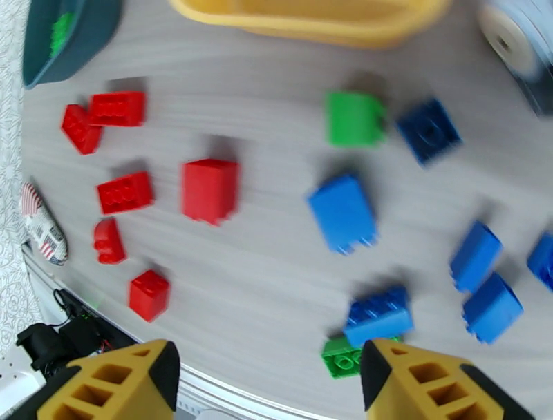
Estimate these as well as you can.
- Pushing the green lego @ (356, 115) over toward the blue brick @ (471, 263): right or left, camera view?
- right
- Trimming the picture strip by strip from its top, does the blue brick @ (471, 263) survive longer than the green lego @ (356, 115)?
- yes
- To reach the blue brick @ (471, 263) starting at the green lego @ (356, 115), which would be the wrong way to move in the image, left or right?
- left
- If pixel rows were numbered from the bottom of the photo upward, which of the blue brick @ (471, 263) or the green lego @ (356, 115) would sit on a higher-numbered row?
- the green lego
